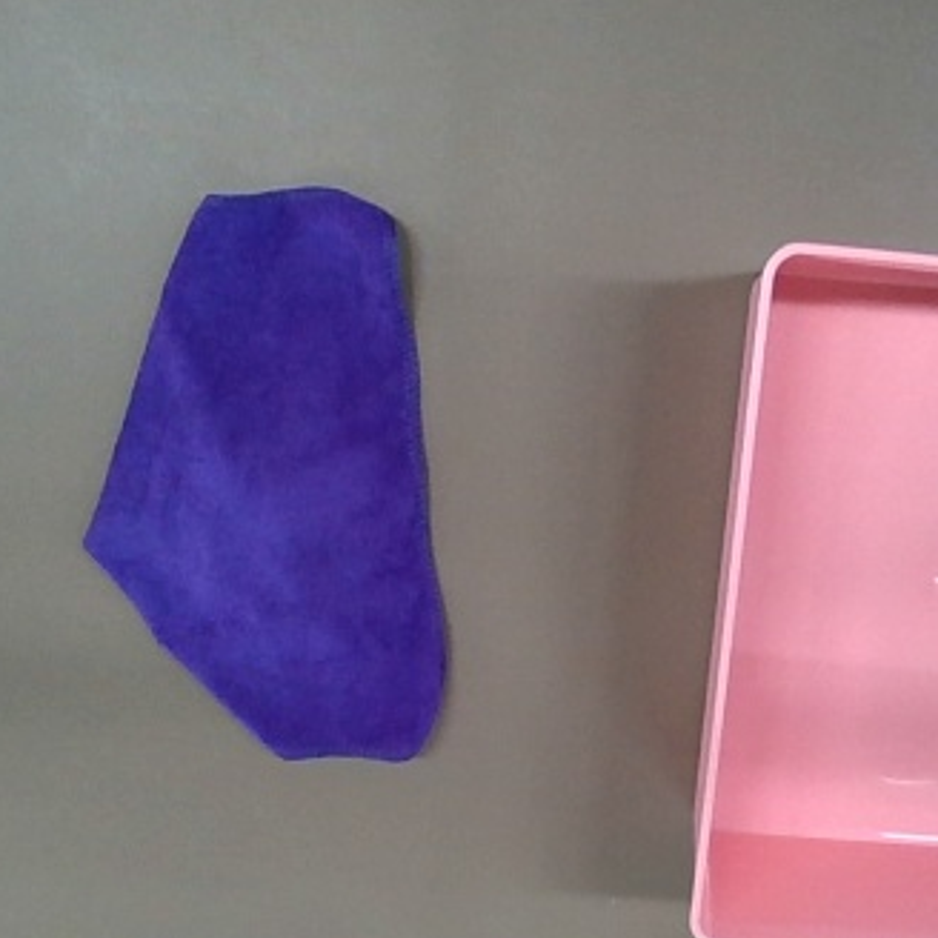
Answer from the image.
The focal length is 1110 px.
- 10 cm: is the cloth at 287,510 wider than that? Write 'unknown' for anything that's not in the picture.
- yes
